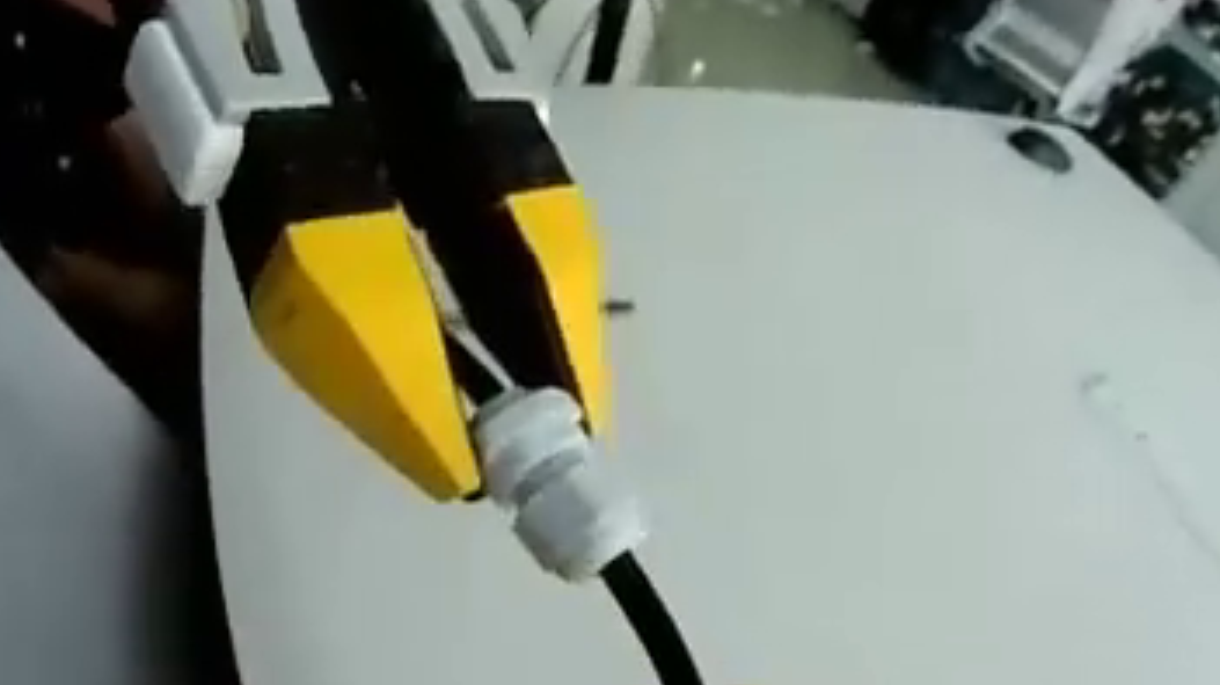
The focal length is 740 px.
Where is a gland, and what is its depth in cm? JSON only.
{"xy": [564, 485], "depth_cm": 11.1}
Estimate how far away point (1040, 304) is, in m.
0.597
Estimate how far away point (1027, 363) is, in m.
0.521
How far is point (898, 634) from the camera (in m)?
0.323
